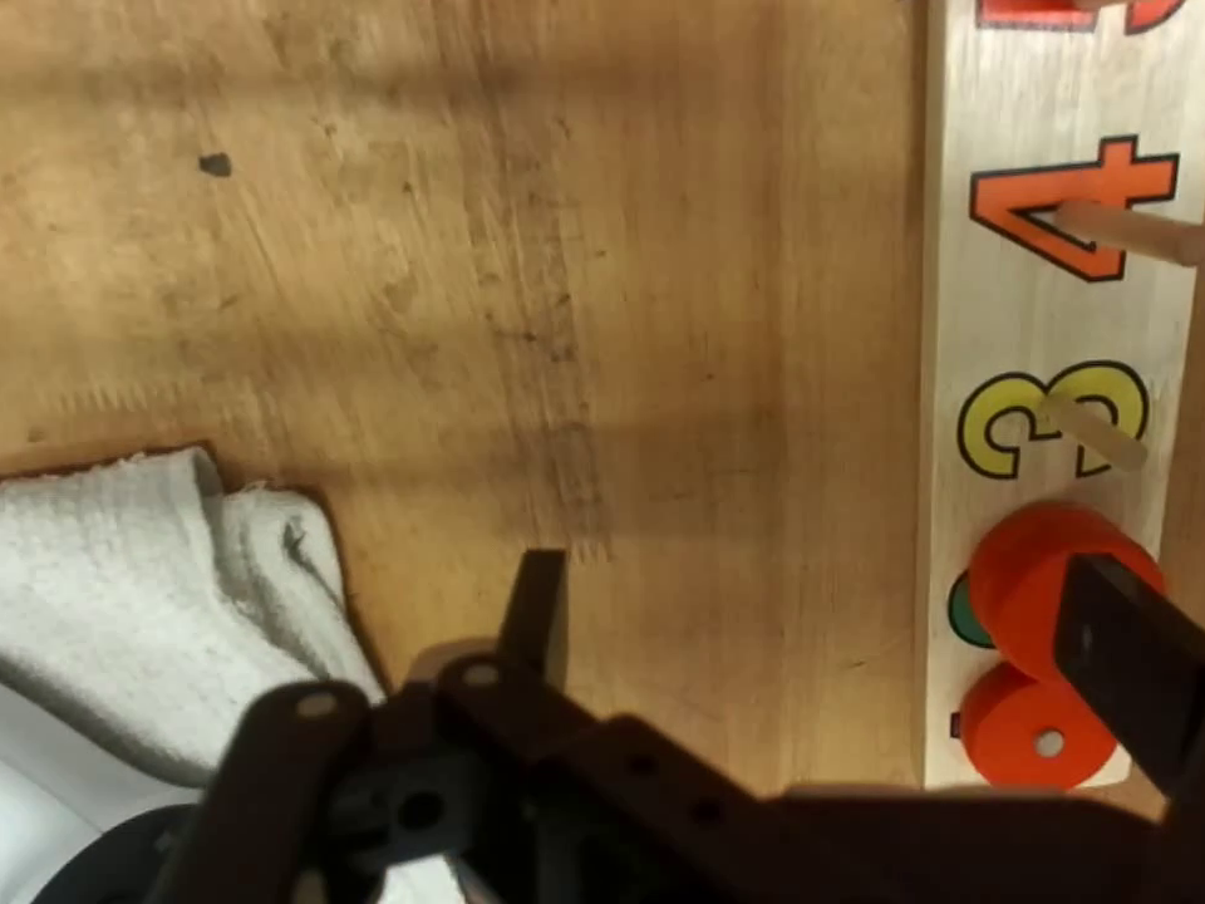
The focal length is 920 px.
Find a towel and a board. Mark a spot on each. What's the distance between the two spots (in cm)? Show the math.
Towel: at (133, 591), depth ≈ 20.3 cm
Board: at (1071, 89), depth ≈ 17.8 cm
Offset in the image plane ≈ 22.0 cm
Depth offset = 20.3 - 17.8 = 2.5 cm
Total distance = √(offset in the image plane² + depth offset²) = √(22.0² + 2.5²) = 22.1 cm
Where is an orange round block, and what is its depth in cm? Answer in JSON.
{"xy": [1055, 531], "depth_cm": 19.8}
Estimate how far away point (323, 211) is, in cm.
19.3
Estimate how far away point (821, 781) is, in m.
0.252
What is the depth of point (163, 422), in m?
0.210
